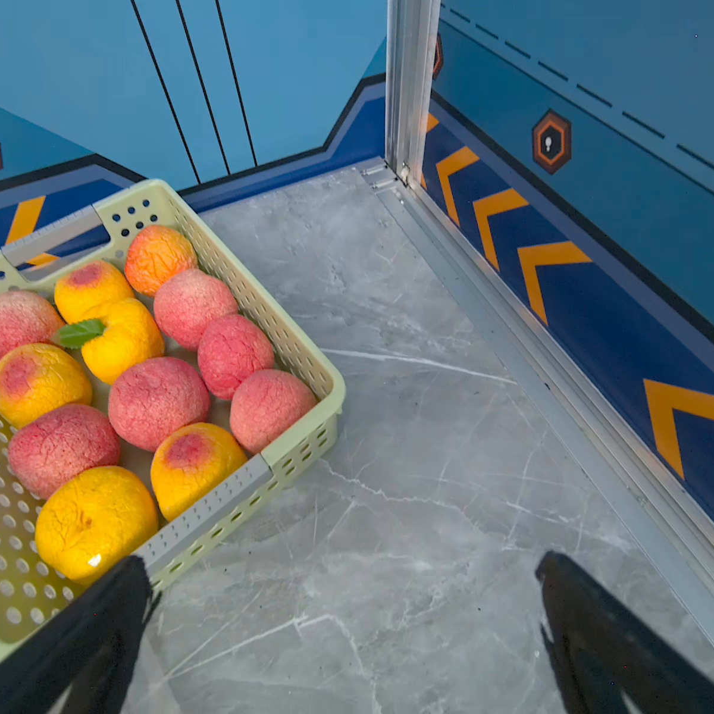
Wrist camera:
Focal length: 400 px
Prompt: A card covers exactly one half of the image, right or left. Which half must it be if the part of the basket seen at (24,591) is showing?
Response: right

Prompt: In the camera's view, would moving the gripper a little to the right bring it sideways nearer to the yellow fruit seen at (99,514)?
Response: no

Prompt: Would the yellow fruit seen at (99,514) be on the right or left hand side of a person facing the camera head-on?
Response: right

